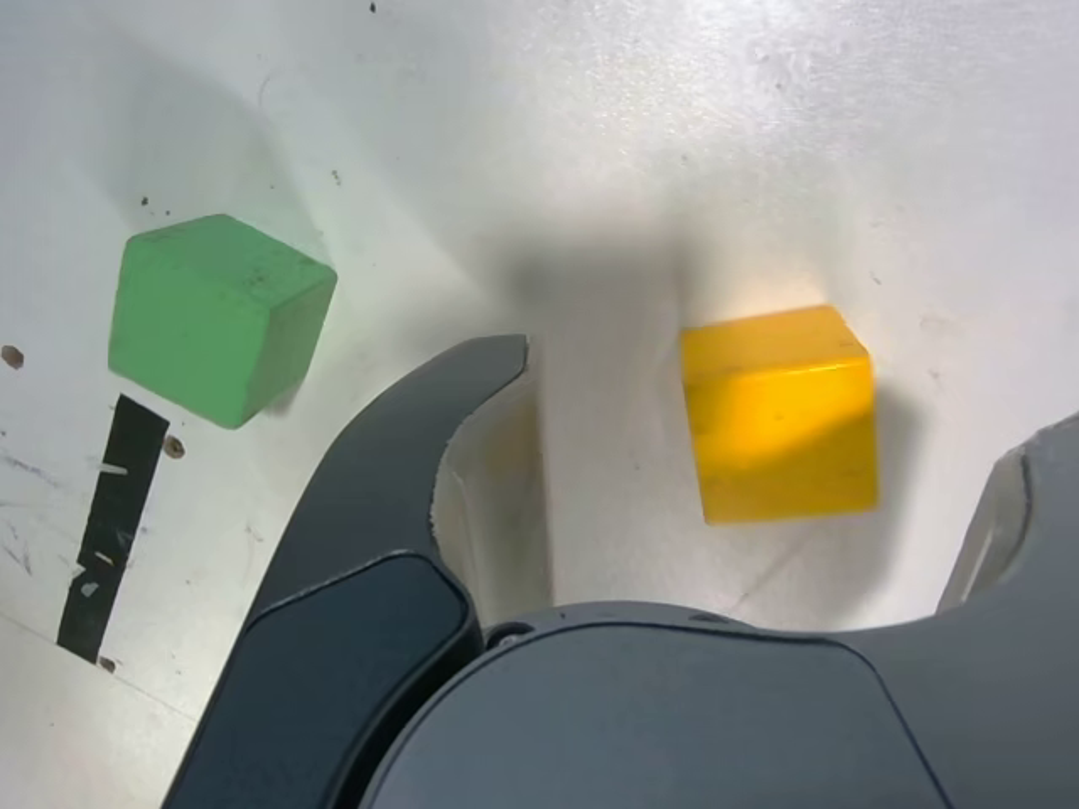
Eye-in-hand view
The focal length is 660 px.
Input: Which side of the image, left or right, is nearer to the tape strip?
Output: left
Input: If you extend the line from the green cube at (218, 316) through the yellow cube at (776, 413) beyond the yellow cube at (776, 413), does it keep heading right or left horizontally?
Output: right
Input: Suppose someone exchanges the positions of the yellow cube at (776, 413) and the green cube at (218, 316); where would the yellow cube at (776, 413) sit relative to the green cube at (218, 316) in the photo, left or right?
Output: left
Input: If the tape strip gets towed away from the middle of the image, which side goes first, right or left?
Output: left
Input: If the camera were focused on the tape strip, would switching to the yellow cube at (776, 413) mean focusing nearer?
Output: yes
